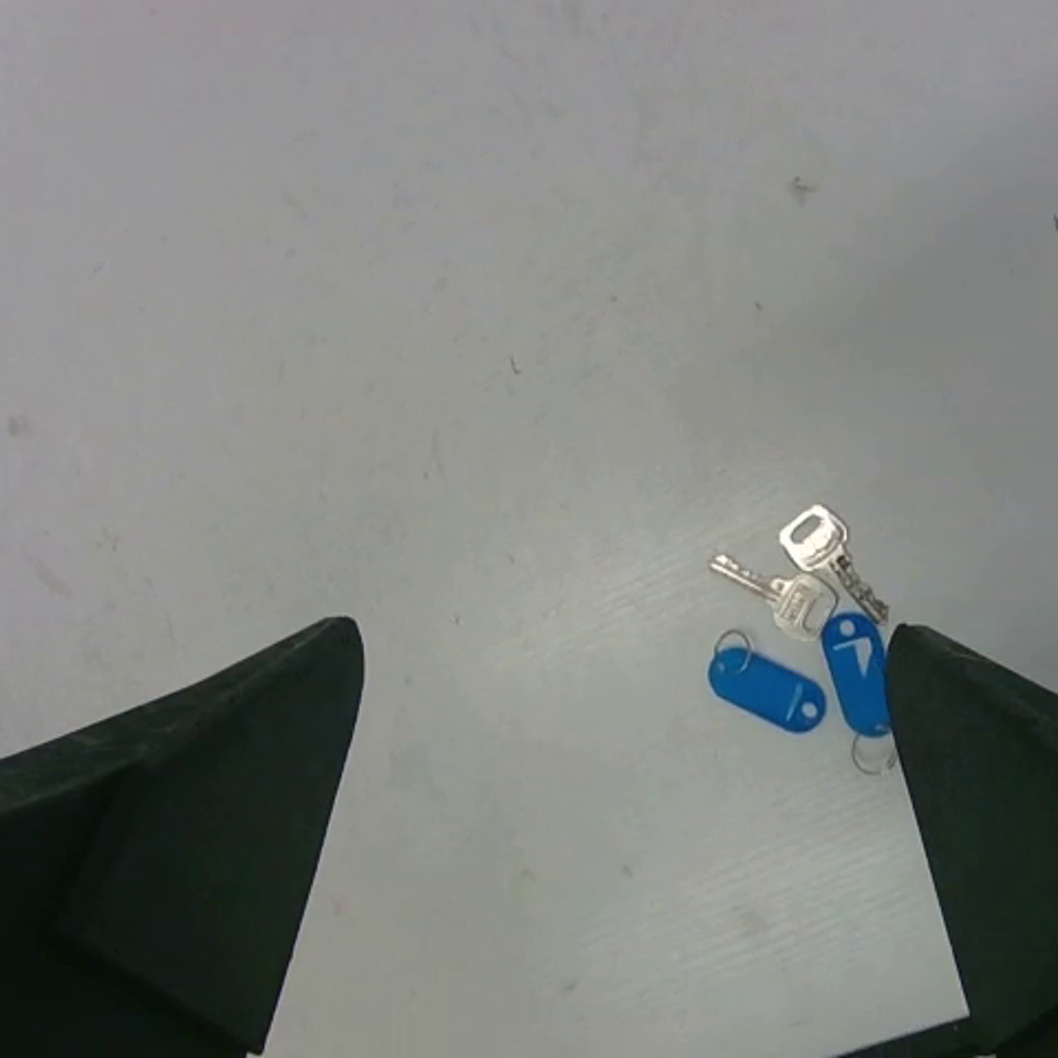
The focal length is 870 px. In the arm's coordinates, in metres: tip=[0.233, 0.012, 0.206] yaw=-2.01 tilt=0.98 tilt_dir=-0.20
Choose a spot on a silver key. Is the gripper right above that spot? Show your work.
Silver key: pixel (803, 600)
Where the gripper would land: (803, 606)
Gap right in the picture ~ 0.000 m
Gap up in the picture ~ 0.002 m
Picture right, in the arm's axes = (cos(yaw), sin(yaw)) = (cos(-2.01), sin(-2.01)) = (-0.425, -0.905)
Picture up, in the arm's axes = (-sin(yaw), cos(yaw)) = (0.905, -0.425)
Move = gap right * picture right + gap up * picture up = 0.000 * (-0.425, -0.905) + 0.002 * (0.905, -0.425) = (0.002, -0.001) m
Goal = tip + move = (0.233, 0.012) + (0.002, -0.001) = (0.235, 0.011) m
Length of the move = sqrt(0.002**2 + (-0.001)**2) = 0.002 m
Lined up (within 0.02 m)? 0.002 < 0.02, so yes
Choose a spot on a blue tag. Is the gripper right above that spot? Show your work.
Blue tag: pixel (851, 640)
Where the gripper would land: (803, 606)
Gap right in the picture ~ 0.018 m
Gap up in the picture ~ -0.013 m
Picture right, in the arm's axes = (cos(yaw), sin(yaw)) = (cos(-2.01), sin(-2.01)) = (-0.425, -0.905)
Picture up, in the arm's axes = (-sin(yaw), cos(yaw)) = (0.905, -0.425)
Move = gap right * picture right + gap up * picture up = 0.018 * (-0.425, -0.905) + (-0.013) * (0.905, -0.425) = (-0.019, -0.011) m
Goal = tip + move = (0.233, 0.012) + (-0.019, -0.011) = (0.214, 0.001) m
Length of the move = sqrt((-0.019)**2 + (-0.011)**2) = 0.022 m
Lined up (within 0.02 m)? 0.022 >= 0.02, so no
